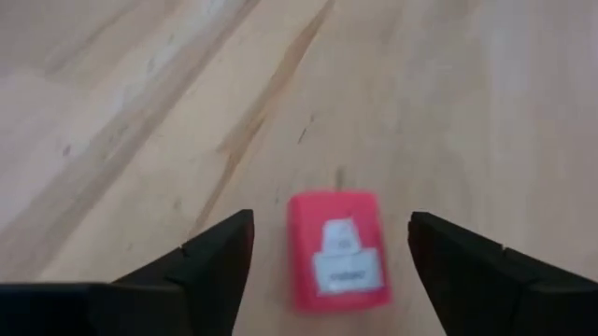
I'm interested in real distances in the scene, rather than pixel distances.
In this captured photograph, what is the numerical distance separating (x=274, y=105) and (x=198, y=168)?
2.18 inches

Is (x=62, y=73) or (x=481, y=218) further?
(x=62, y=73)

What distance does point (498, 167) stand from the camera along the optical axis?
162mm

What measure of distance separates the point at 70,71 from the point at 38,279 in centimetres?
11.9

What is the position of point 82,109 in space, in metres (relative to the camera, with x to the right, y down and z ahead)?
(-0.117, -0.032, 0.161)

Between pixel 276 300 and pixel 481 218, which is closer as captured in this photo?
pixel 276 300

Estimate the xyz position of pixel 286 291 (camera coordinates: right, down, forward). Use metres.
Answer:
(-0.006, 0.049, 0.121)

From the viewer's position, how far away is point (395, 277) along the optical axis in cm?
12.8

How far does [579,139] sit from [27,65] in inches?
12.85

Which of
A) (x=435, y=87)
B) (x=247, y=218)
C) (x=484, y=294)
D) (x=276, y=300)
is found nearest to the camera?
(x=484, y=294)

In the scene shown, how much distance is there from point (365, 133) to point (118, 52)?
158 mm

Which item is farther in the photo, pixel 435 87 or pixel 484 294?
pixel 435 87

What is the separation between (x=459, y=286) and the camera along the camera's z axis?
7.6 cm

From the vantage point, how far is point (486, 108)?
18.4cm

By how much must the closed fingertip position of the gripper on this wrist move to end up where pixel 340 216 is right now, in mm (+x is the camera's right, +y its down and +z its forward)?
(4, -2, -3)

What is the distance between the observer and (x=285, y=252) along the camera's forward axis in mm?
129

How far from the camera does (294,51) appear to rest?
0.647ft

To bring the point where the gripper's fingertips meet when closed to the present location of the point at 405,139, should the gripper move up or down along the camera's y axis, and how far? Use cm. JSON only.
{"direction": "up", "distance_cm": 3.5}

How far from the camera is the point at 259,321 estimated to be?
115 millimetres

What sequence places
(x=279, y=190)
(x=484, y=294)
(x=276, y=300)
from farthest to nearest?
1. (x=279, y=190)
2. (x=276, y=300)
3. (x=484, y=294)

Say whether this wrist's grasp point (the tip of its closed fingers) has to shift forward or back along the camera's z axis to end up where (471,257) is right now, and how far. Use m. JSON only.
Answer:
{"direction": "back", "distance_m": 0.039}

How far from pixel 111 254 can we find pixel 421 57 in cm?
21.2

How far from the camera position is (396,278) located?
12.8cm

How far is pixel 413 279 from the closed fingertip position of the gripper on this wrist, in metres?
0.051

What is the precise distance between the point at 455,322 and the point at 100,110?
18.4cm

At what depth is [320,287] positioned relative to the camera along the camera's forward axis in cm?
9.5

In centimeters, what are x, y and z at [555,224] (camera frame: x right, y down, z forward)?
(12.6, 2.7, 14.7)
